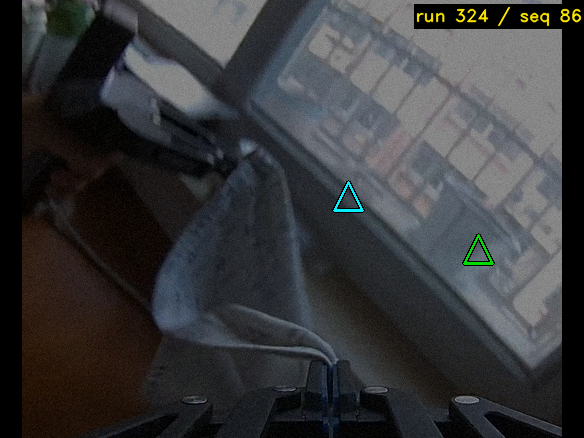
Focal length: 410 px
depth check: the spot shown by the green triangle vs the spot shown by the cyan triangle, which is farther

the spot shown by the cyan triangle

